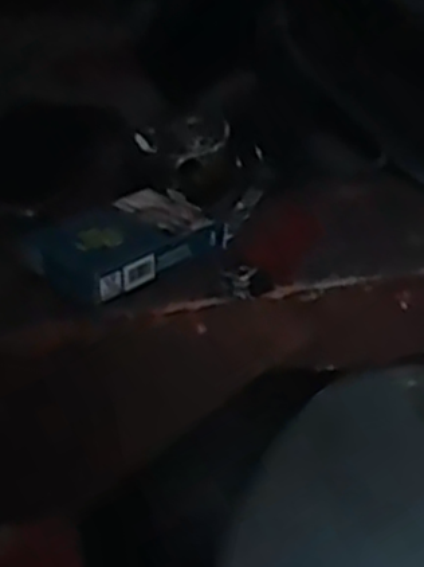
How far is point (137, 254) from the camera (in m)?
0.479
